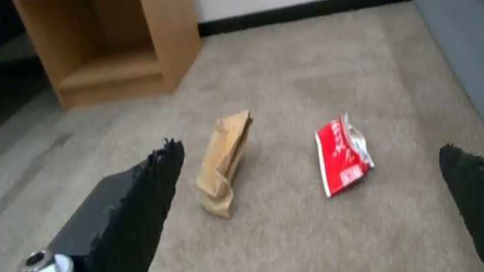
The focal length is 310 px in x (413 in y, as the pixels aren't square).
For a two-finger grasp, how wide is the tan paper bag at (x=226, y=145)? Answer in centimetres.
Best guess: 6.4 centimetres.
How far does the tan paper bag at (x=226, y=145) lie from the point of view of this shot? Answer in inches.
Roughly 24.1 inches.
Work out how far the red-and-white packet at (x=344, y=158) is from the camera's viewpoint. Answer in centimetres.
Maybe 60.7 centimetres.
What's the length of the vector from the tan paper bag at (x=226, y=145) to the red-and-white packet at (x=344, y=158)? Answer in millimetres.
My estimate is 230 millimetres.
